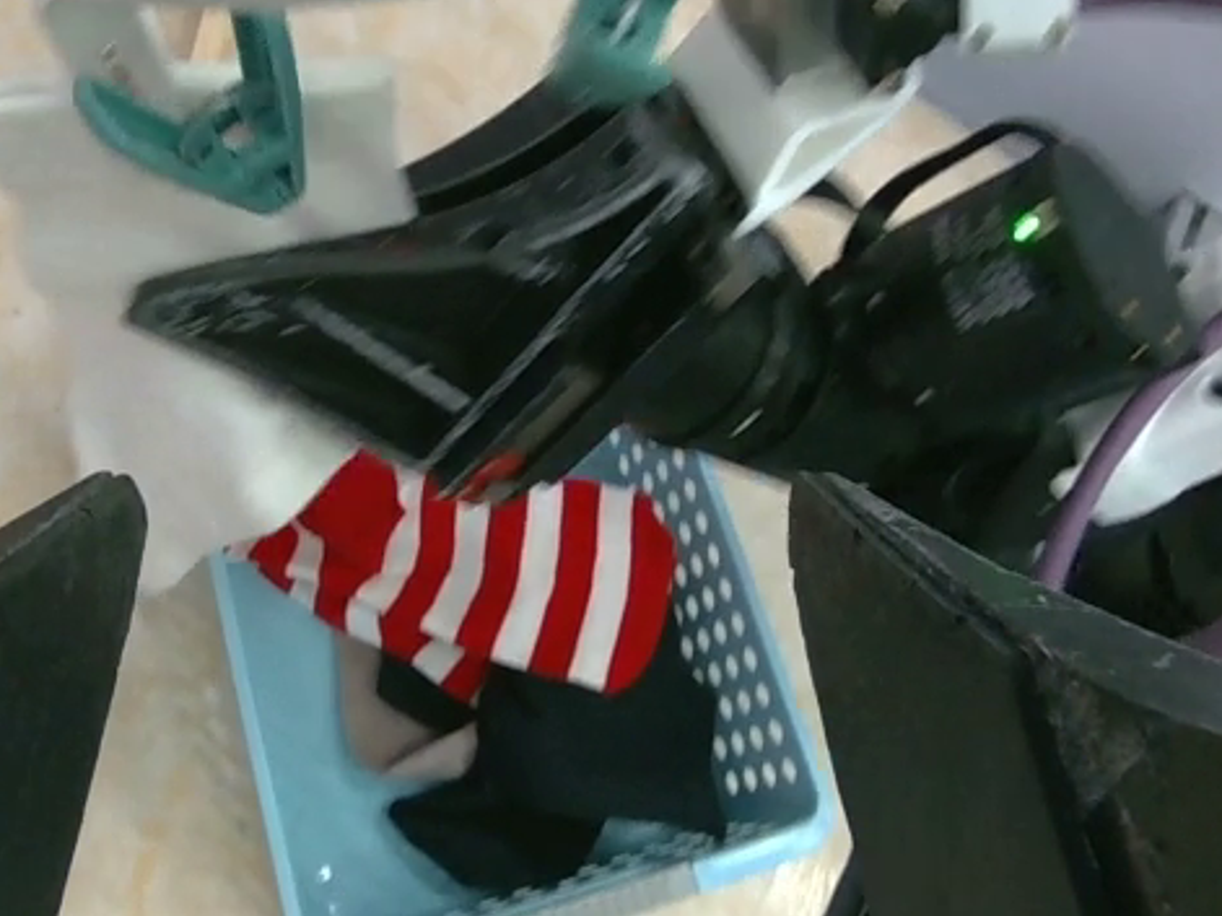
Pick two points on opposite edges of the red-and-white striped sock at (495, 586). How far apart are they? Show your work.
True size ≈ 17.5 cm
Opposite edges: (247, 555), (664, 607)
Apparent size = √((664 - 247)² + (607 - 555)²) = 420 px
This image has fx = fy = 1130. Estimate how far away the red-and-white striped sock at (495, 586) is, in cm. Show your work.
Distance = focal length · true size / apparent size = 1130 · 17.5 / 420 = 47.1 cm
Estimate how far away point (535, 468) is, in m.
0.26
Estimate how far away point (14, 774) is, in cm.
10.7
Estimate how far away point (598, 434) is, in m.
0.26
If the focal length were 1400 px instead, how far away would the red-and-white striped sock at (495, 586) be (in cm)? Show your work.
Distance = focal length · true size / apparent size = 1400 · 17.5 / 420 = 58.3 cm
